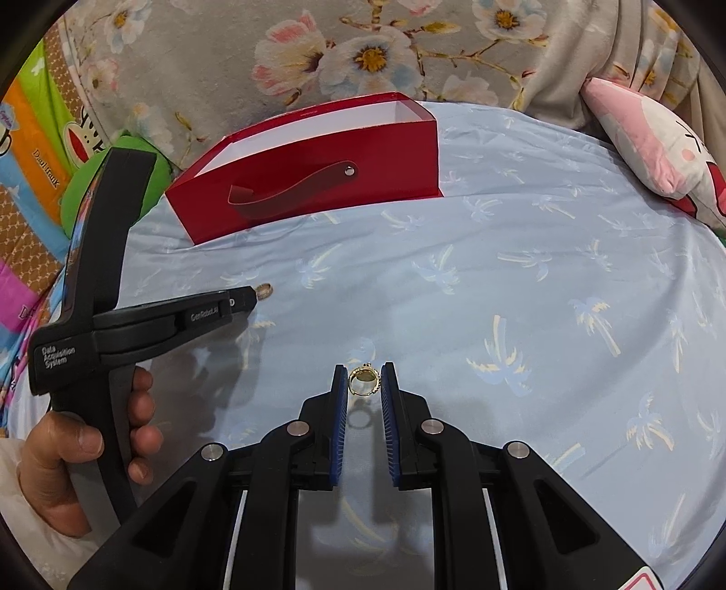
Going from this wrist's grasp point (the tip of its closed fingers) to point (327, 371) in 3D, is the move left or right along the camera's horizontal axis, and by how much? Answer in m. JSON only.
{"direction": "left", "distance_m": 0.024}

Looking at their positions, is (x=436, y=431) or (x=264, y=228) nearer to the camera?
(x=436, y=431)

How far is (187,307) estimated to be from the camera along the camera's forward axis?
108mm

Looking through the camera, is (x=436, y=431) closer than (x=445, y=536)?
No

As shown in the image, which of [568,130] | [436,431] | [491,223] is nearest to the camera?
[436,431]

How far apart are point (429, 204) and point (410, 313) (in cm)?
14.7

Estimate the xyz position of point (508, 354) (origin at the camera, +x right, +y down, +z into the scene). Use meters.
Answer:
(0.089, 0.030, 0.156)

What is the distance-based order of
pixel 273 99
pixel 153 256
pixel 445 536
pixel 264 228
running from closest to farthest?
pixel 445 536, pixel 264 228, pixel 153 256, pixel 273 99

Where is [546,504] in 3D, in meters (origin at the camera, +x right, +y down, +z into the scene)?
(0.047, 0.051, 0.047)

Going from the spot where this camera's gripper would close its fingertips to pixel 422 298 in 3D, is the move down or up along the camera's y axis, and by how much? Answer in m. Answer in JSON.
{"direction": "up", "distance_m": 0.041}

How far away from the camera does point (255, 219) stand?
29.9 cm

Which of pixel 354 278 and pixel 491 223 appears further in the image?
pixel 491 223

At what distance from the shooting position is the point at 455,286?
0.655 ft

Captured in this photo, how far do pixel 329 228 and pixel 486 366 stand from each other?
0.20 m

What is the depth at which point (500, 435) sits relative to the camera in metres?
0.12

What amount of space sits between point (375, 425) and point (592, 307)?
0.588 ft

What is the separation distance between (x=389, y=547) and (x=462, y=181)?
0.36 meters

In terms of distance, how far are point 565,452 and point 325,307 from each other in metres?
0.19

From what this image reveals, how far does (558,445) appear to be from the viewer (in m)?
0.11

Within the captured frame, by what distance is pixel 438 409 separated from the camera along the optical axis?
0.470 feet

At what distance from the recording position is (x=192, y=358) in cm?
19.6

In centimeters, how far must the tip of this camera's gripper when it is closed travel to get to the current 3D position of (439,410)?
4.6

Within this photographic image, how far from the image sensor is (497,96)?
0.45 meters

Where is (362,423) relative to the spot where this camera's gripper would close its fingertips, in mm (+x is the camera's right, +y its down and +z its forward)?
(-2, 28, 16)

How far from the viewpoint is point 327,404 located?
0.306ft

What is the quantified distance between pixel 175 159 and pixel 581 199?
89.0 cm

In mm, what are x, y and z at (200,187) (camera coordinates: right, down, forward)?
(-186, -134, 261)
